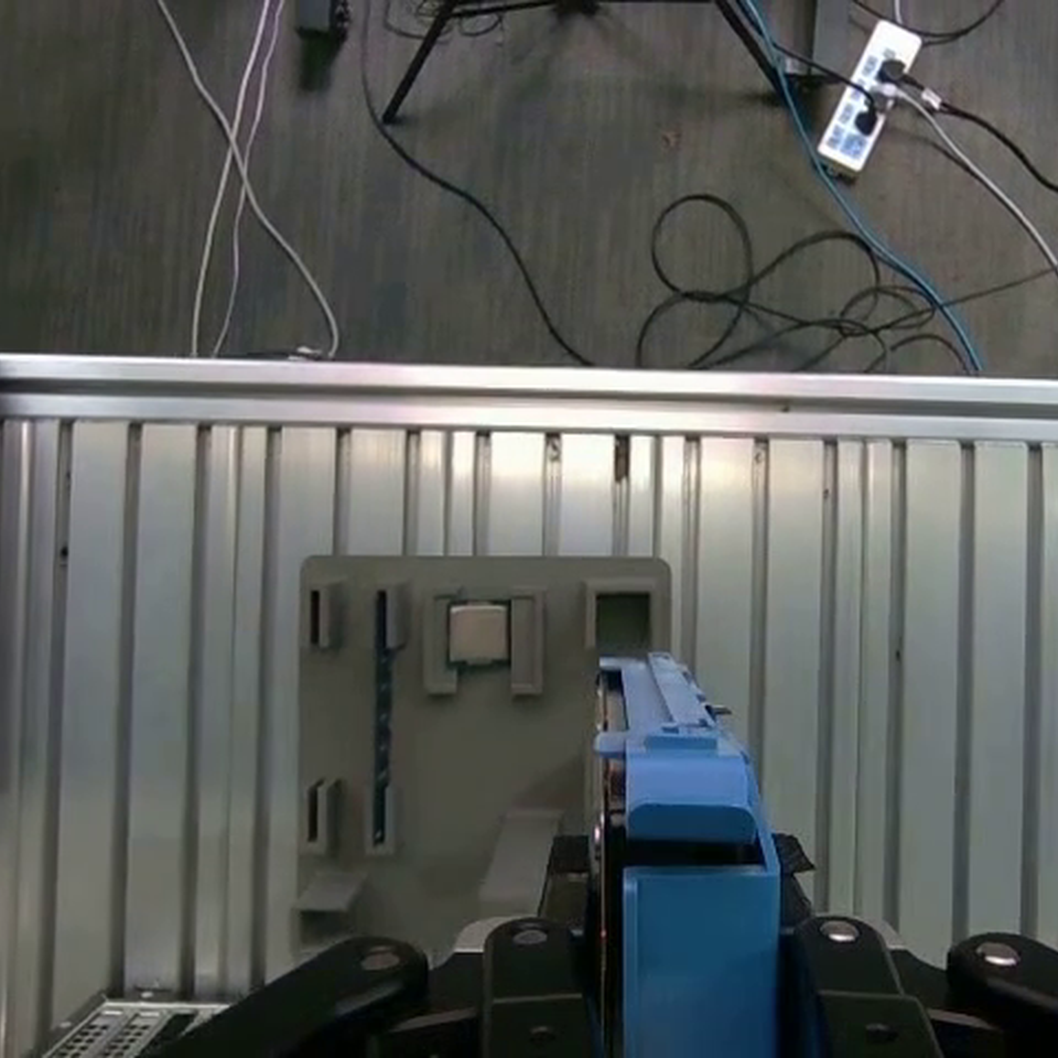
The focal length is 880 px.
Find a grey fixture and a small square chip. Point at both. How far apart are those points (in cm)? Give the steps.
Grey fixture: pixel (355, 750), depth ≈ 48.5 cm
Small square chip: pixel (481, 631), depth ≈ 48.1 cm
Gap in the image plane ≈ 9.7 cm
Depth gap = 48.5 - 48.1 = 0.4 cm
Straight-line distance = √(gap in the image plane² + depth gap²) = √(9.7² + 0.4²) = 9.7 cm
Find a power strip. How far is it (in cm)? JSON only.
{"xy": [856, 98], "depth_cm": 134.1}
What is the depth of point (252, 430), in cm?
49.9
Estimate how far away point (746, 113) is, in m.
1.36
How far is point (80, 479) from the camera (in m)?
0.50
